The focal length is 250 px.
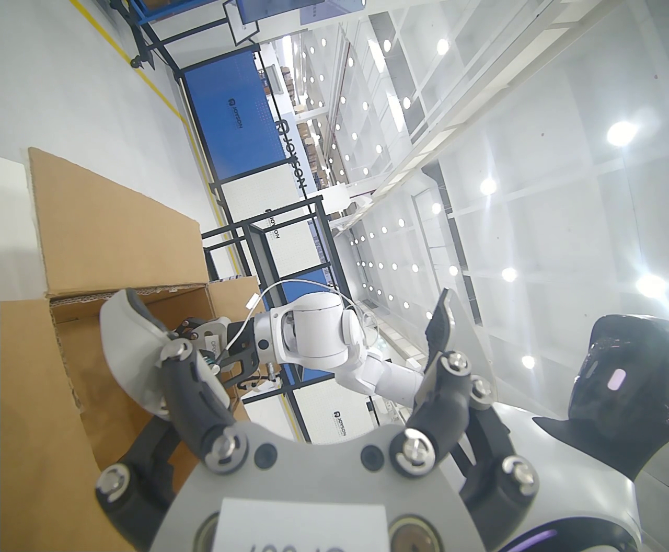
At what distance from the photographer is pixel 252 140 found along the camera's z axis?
10.022ft

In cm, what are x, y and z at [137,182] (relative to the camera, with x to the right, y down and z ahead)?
(-124.3, -66.7, 164.6)

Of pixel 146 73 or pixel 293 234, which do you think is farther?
pixel 293 234

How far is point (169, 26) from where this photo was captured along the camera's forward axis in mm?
2315

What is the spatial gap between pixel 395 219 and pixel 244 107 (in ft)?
15.365

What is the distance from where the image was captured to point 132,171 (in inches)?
64.19

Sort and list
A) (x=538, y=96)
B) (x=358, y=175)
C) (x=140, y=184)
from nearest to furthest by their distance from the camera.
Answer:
(x=140, y=184), (x=538, y=96), (x=358, y=175)

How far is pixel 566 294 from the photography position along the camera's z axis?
3.879 meters

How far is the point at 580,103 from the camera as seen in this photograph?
10.943 feet

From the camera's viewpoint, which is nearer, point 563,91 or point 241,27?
point 241,27

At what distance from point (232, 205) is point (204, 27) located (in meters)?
1.833

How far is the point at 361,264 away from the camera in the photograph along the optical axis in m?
7.089

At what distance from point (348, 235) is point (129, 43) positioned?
5.655 metres

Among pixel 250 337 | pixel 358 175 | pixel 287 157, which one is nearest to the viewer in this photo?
pixel 250 337

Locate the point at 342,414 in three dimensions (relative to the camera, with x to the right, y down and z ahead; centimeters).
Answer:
(29.9, 178.3, 331.0)

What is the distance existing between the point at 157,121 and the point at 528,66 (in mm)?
5584

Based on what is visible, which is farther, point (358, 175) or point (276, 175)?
point (358, 175)

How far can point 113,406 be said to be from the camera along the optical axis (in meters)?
0.364

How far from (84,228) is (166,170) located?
236.2 cm

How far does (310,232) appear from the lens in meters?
3.234

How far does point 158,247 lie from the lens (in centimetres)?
32.4

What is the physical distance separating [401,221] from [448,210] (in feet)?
4.031

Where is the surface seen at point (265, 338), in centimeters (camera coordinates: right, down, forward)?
(-7.4, 7.9, 33.8)
